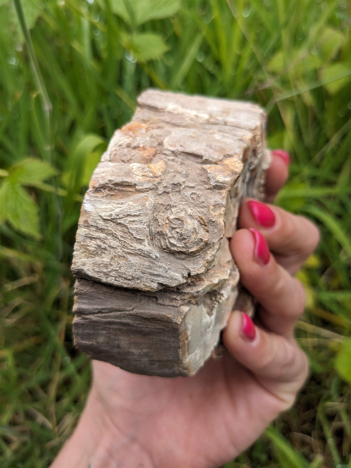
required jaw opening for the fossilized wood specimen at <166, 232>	55 millimetres.
